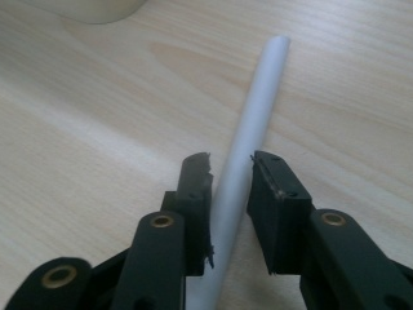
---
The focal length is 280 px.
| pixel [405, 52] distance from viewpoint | 14 cm. |
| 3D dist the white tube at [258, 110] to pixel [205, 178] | 6 cm. |
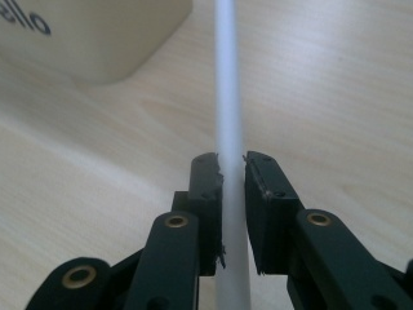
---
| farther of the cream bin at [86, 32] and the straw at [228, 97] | The cream bin. |
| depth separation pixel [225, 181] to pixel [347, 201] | 7 cm. |
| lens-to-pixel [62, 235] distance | 15 cm. |
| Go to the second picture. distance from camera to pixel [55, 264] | 14 cm. |
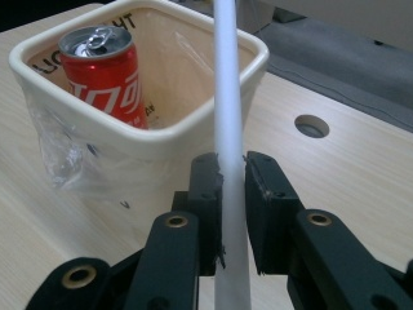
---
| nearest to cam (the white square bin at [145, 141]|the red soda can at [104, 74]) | The white square bin. |
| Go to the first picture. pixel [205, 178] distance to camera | 8 cm. |
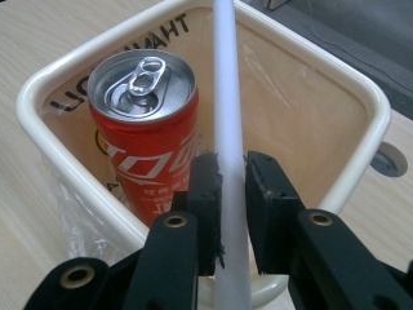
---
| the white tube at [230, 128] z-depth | 11 cm. |
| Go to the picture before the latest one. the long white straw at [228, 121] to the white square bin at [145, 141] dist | 7 cm. |
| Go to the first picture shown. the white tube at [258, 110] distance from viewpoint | 13 cm. |
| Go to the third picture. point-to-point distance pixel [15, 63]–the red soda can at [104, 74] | 6 cm. |
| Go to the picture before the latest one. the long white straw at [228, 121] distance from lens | 11 cm. |
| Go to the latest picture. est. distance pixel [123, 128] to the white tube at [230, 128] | 5 cm. |
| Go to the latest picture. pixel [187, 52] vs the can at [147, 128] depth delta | 10 cm. |
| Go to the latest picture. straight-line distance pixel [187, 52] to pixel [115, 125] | 12 cm. |
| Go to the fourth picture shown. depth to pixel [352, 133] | 18 cm. |
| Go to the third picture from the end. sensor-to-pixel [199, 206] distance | 8 cm. |
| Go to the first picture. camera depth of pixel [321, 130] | 12 cm. |
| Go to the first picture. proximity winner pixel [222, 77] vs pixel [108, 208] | Pixel [108, 208]. |
